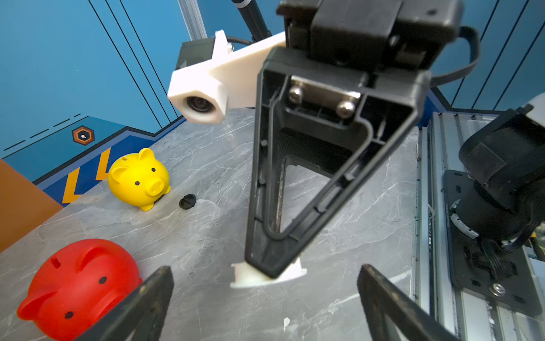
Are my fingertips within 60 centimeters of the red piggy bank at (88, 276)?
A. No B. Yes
B. Yes

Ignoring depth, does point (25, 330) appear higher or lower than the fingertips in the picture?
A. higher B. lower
B. lower

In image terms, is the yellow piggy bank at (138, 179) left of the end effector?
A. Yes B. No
A. Yes

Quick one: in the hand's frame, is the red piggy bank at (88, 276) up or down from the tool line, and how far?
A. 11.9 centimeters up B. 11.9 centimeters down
B. 11.9 centimeters down

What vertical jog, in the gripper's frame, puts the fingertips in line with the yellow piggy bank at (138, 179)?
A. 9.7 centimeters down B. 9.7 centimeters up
A. 9.7 centimeters down

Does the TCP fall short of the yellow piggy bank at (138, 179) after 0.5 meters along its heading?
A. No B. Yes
A. No

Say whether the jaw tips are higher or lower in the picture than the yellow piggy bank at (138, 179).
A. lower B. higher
A. lower

